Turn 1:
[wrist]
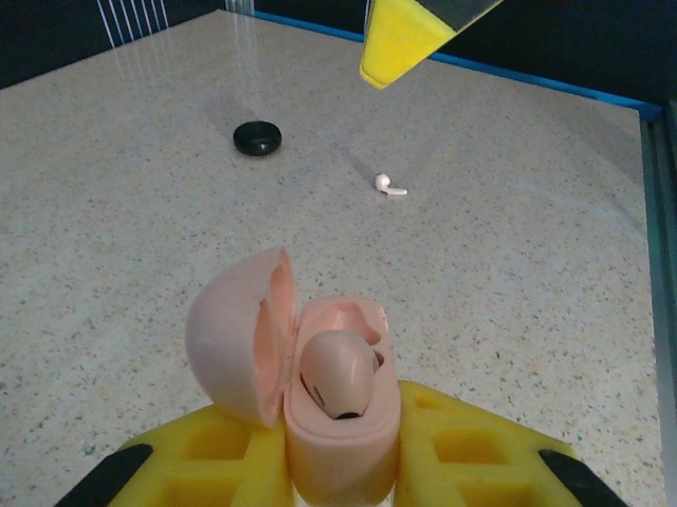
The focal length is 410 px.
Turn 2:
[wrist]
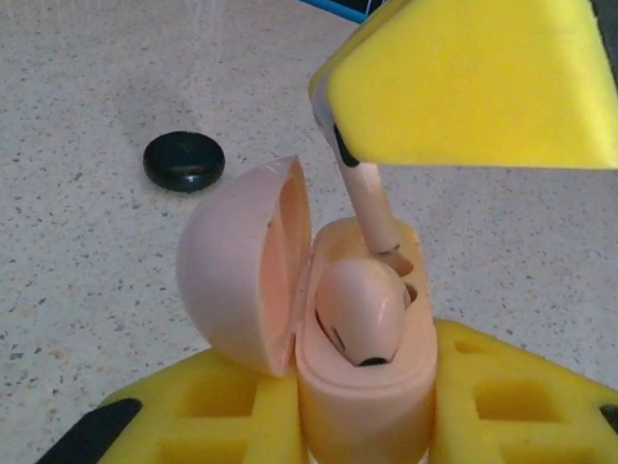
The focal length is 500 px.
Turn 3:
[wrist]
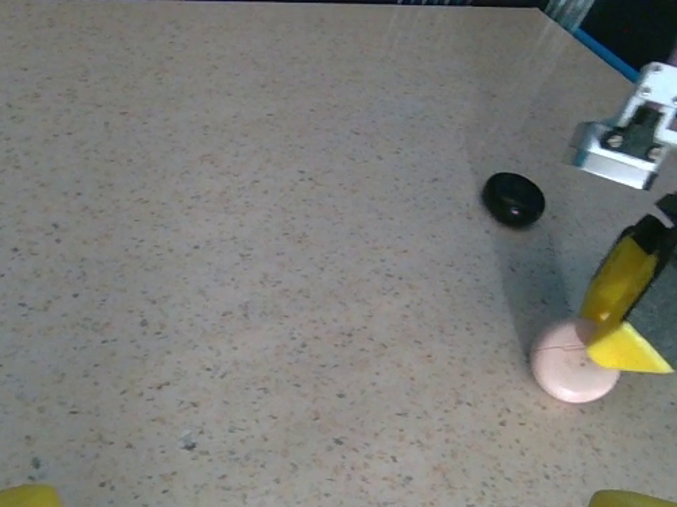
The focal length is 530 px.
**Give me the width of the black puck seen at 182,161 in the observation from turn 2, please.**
0.048 meters.

